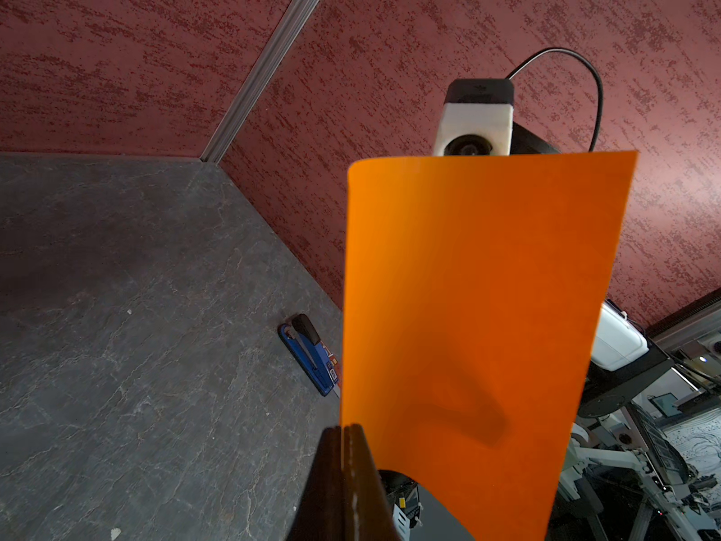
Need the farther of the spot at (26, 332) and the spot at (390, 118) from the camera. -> The spot at (390, 118) is more distant.
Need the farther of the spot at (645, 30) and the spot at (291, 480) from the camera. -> The spot at (645, 30) is more distant.
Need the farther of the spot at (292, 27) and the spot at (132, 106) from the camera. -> The spot at (292, 27) is more distant.
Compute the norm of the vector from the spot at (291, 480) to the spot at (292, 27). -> It's about 84.7 cm.
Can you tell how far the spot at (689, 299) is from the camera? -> Depth: 66.6 cm.
